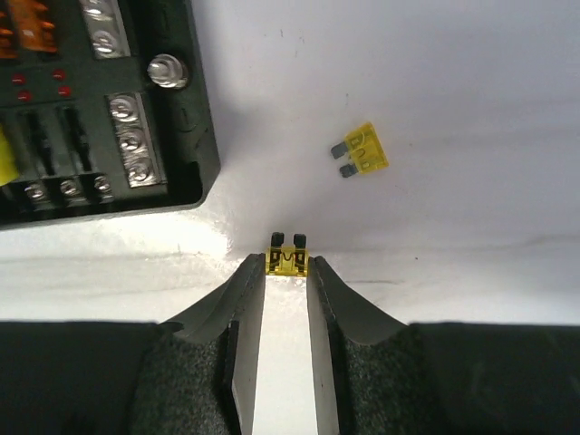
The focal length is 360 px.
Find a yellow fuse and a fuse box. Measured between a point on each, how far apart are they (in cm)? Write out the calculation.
Yellow fuse: at (361, 144), depth ≈ 14.3 cm
Fuse box: at (107, 130), depth ≈ 11.4 cm
Gap across the image ≈ 8.7 cm
Depth gap = 14.3 - 11.4 = 2.9 cm
Distance = sqrt(gap across the image^2 + depth gap^2) = sqrt(8.7^2 + 2.9^2) = 9.2 cm
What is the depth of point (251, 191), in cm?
15.0
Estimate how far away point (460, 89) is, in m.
0.138
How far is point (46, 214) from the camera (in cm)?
12.3
